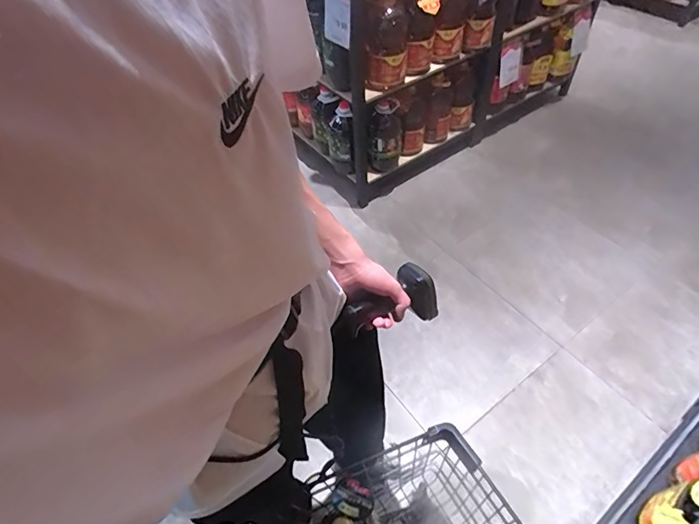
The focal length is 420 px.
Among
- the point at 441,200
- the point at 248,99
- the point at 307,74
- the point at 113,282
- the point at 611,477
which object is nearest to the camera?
the point at 113,282

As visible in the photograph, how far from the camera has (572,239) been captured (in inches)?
69.60

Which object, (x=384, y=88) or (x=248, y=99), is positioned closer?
(x=248, y=99)

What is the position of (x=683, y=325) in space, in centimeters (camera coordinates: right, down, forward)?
(117.5, 22.4, 148.9)

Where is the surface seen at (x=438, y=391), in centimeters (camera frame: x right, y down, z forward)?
(30.1, 43.8, 143.5)

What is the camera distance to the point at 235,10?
0.759 feet

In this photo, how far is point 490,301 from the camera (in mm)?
1637

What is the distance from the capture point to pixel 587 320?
1513 mm

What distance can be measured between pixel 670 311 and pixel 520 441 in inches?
29.54

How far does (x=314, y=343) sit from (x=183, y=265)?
10.10 inches

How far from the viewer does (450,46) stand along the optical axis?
1632 mm

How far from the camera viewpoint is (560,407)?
1363 millimetres

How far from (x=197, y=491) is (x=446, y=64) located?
5.600 ft

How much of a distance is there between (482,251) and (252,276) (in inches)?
62.17

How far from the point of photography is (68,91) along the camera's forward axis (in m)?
0.173

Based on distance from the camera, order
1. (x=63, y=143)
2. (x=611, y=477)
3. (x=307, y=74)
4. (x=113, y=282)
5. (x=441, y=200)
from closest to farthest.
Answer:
(x=63, y=143)
(x=113, y=282)
(x=307, y=74)
(x=611, y=477)
(x=441, y=200)

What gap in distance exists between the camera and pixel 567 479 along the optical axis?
1.265 m

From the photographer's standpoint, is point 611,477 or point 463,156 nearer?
point 611,477

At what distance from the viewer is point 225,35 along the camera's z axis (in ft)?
0.744

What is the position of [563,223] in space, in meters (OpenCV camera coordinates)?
(0.920, -0.165, 1.824)

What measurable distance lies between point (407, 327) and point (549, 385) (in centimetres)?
50.6

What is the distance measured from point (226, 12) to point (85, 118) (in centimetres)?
9.6

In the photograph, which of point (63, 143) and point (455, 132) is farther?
point (455, 132)
